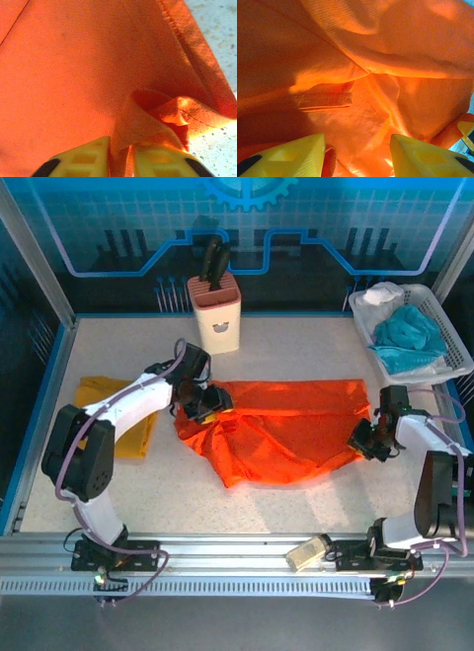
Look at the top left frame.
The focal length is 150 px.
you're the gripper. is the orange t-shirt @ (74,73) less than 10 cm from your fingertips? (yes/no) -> yes
